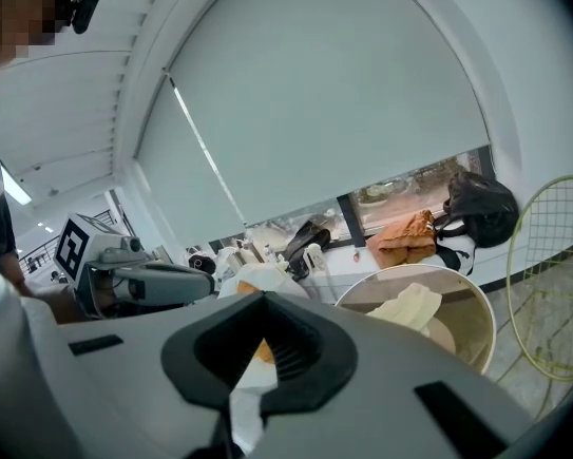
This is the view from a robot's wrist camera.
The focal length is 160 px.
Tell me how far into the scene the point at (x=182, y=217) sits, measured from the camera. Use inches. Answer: 74.6 inches
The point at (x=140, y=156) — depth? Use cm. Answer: 174.9 centimetres
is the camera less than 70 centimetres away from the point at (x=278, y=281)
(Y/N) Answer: N
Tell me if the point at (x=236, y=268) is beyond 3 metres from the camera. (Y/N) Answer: N
